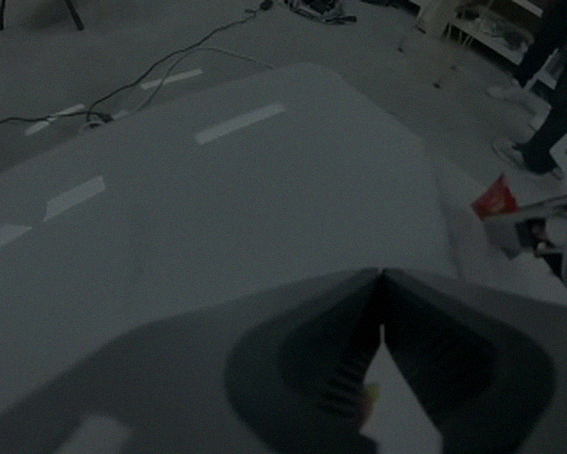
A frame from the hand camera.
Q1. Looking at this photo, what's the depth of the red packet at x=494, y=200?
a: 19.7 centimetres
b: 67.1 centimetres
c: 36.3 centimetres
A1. a

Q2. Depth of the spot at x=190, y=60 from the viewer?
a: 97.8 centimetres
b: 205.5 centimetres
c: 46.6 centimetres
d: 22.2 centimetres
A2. a

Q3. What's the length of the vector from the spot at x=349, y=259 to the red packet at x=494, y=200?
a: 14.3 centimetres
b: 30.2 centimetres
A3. a

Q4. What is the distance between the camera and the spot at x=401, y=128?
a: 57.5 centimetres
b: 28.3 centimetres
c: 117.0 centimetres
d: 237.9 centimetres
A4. b

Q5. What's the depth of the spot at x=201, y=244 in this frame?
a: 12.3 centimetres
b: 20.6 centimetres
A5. b

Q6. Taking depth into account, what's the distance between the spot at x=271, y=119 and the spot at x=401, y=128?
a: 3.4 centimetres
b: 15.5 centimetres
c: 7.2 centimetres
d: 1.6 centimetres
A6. b

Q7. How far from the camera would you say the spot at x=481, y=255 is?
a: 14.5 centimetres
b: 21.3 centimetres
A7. b

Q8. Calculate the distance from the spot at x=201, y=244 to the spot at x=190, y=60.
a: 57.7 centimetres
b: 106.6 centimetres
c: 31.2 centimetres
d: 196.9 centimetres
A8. b

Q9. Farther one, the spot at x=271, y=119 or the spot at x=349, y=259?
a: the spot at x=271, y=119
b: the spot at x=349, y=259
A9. a

